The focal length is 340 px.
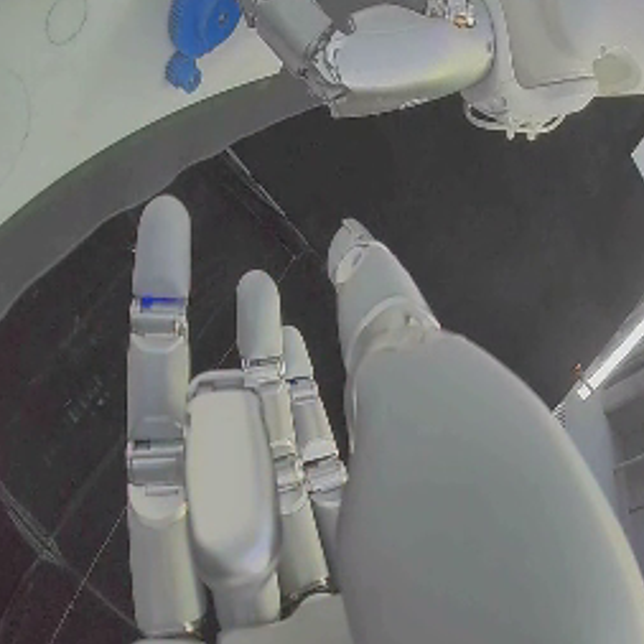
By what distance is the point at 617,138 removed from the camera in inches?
30.14

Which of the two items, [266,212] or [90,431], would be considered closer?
[90,431]

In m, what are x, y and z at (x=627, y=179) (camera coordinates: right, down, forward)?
(0.938, -0.413, 0.786)

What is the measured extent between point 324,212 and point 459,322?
0.486m

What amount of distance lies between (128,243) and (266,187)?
0.422 m

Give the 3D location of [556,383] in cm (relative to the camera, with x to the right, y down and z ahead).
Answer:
(79.1, 15.1, 97.8)

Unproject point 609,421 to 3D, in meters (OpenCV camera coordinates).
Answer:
(2.859, 0.733, 2.569)

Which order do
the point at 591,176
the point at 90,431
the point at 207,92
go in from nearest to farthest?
the point at 207,92 → the point at 90,431 → the point at 591,176

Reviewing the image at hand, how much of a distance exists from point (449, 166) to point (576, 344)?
641 mm

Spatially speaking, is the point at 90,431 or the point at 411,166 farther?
the point at 411,166

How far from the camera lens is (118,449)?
61.6 cm

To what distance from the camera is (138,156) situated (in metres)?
0.257

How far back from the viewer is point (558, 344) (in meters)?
0.947

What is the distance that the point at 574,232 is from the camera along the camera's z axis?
861 mm

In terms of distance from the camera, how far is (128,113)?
0.212 metres

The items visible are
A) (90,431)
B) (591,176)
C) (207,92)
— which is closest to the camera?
(207,92)

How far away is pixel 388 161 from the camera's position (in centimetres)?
90.2

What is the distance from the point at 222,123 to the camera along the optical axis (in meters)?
0.343

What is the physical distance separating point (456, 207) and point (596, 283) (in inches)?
20.48

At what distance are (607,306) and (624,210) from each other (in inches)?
10.72

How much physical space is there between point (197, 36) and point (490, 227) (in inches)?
36.32

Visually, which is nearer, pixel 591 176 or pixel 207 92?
pixel 207 92

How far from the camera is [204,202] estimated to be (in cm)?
92.2
